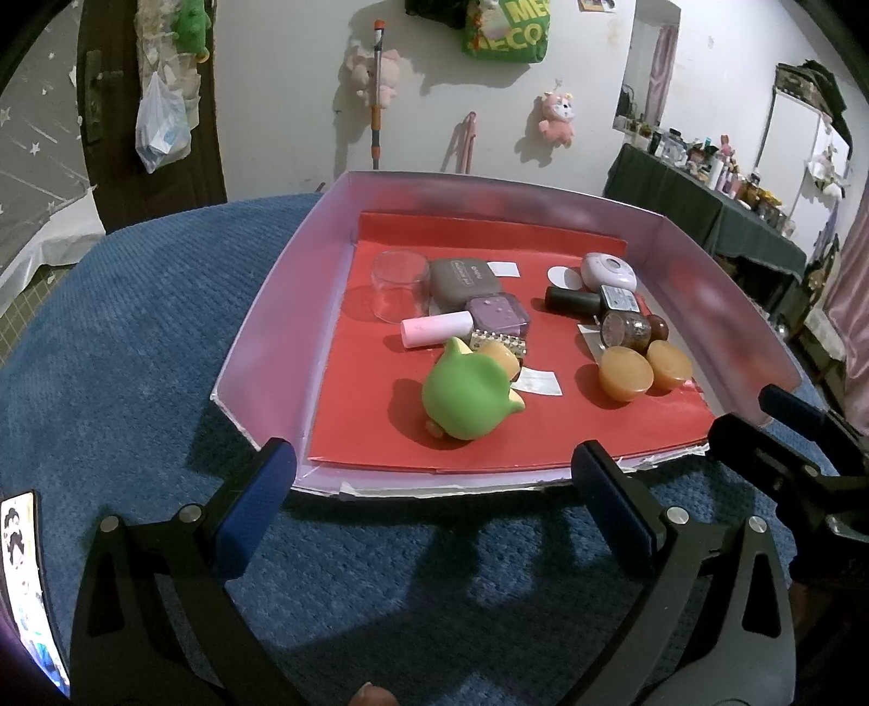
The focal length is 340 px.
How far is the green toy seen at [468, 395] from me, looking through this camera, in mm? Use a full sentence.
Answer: Along the camera's viewing axis, the green toy seen at [468, 395] is 138 millimeters out.
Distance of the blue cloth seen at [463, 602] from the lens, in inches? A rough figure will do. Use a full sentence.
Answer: The blue cloth seen at [463, 602] appears at a camera distance of 4 inches.
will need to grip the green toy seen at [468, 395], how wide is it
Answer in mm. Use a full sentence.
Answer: From the image, the width of the green toy seen at [468, 395] is estimated at 38 millimeters.
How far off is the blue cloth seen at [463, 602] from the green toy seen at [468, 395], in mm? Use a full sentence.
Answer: The vector from the green toy seen at [468, 395] to the blue cloth seen at [463, 602] has a length of 89 millimeters.
